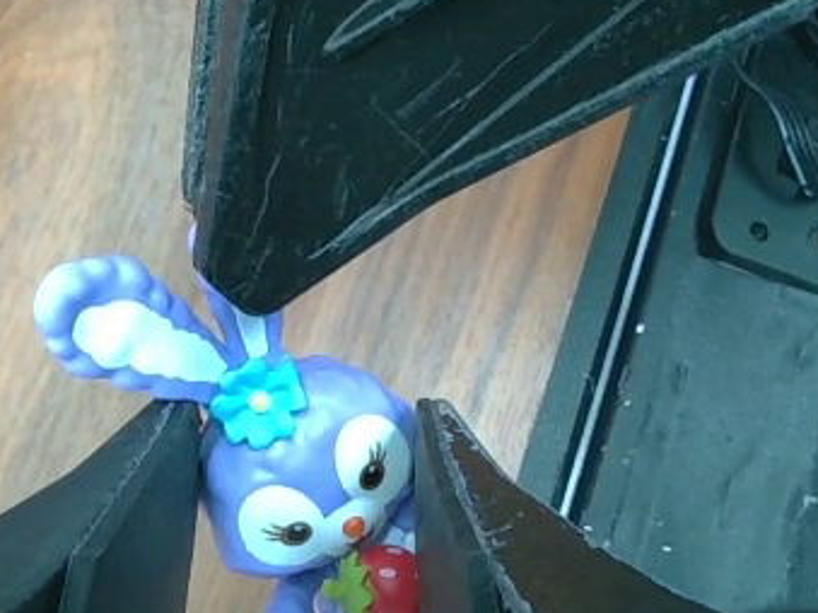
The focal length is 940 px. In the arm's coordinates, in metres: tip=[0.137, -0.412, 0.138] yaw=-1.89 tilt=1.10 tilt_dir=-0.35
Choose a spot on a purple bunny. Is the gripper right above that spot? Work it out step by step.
Purple bunny: at (307, 438)
Going straight down, the gripper lands at: (306, 418)
Error right in the image ~ -0.001 m
Error up in the image ~ -0.004 m
Image right, in the arm's axes = (cos(yaw), sin(yaw)) = (cos(-1.89), sin(-1.89)) = (-0.314, -0.949)
Image up, in the arm's axes = (-sin(yaw), cos(yaw)) = (0.949, -0.314)
Move = error right * image right + error up * image up = -0.001 * (-0.314, -0.949) + (-0.004) * (0.949, -0.314) = (-0.003, 0.002) m
Target = tip + move = (0.137, -0.412) + (-0.003, 0.002) = (0.134, -0.410) m
Length of the move = sqrt((-0.003)**2 + 0.002**2) = 0.004 m
Lined up (within 0.02 m)? 0.004 < 0.02, so yes
